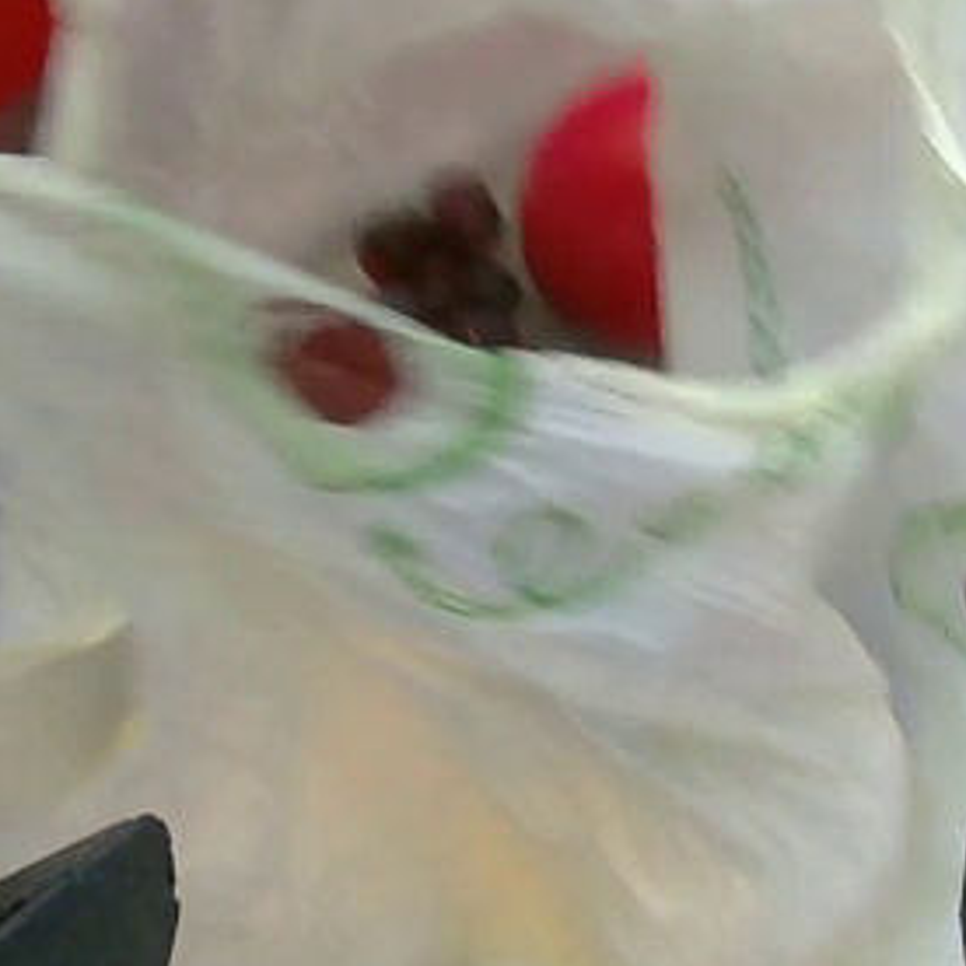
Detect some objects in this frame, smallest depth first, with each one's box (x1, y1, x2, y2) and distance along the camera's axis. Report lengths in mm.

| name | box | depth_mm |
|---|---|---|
| brown round fruit | [273, 312, 402, 427] | 190 |
| red ball | [518, 70, 665, 360] | 377 |
| brown round fruit | [448, 308, 525, 350] | 386 |
| brown round fruit | [410, 252, 476, 312] | 401 |
| brown round fruit | [466, 259, 525, 315] | 405 |
| brown round fruit | [354, 210, 444, 287] | 405 |
| brown round fruit | [427, 172, 504, 252] | 416 |

